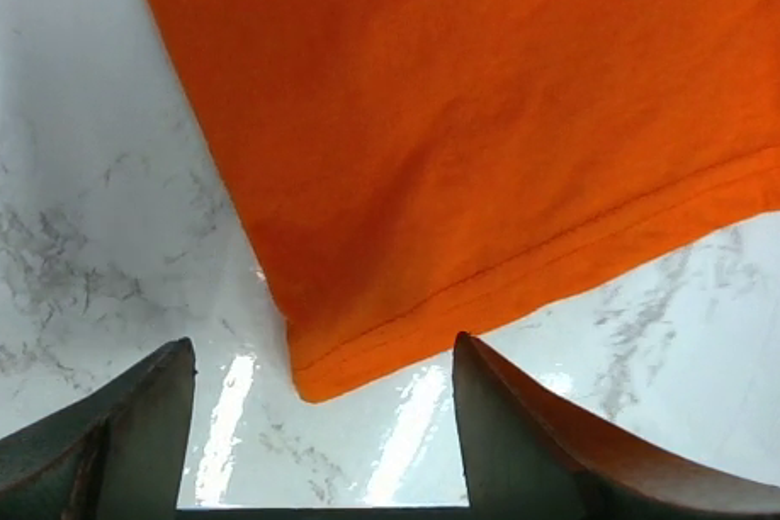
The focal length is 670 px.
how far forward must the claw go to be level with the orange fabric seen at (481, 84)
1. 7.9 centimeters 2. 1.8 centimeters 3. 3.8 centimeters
3.
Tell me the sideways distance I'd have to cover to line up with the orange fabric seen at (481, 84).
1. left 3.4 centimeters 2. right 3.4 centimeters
2.
